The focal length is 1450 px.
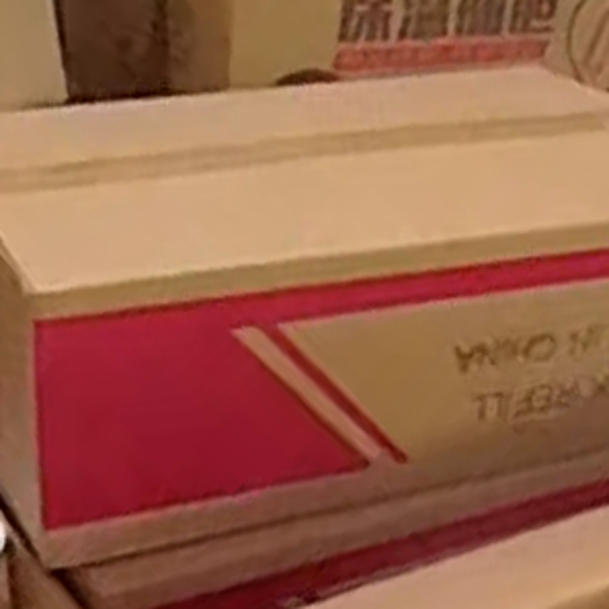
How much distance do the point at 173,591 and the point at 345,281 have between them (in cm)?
25.5

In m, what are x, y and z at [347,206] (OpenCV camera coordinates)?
(0.038, -0.087, 1.289)

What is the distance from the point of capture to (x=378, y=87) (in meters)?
1.407

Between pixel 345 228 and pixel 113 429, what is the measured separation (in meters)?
0.362

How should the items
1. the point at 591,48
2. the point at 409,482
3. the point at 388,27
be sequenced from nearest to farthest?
the point at 409,482 → the point at 388,27 → the point at 591,48

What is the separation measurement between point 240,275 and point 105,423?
0.454 feet

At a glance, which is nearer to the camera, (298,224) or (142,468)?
(142,468)

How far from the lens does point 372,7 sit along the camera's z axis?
58.94 inches

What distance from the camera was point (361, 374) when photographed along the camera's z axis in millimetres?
1087

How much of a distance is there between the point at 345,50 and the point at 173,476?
62.4 cm

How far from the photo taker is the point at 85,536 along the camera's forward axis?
39.26 inches

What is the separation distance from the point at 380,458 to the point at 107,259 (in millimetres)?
267

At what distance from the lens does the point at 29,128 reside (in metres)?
1.315

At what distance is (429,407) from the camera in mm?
1117

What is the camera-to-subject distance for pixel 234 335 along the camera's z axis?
1.016 metres

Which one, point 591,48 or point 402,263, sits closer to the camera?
point 402,263

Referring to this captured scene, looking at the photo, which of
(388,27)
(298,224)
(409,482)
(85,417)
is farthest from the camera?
(388,27)

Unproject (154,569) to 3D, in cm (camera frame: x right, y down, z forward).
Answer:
(-10.5, 18.6, 102.7)

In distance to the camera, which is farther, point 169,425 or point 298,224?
point 298,224

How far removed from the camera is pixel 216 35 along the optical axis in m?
1.449

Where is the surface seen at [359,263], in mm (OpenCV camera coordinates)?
(41, -30, 1060)

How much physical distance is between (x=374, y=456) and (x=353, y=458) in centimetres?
1.8

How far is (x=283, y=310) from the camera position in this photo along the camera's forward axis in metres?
1.040
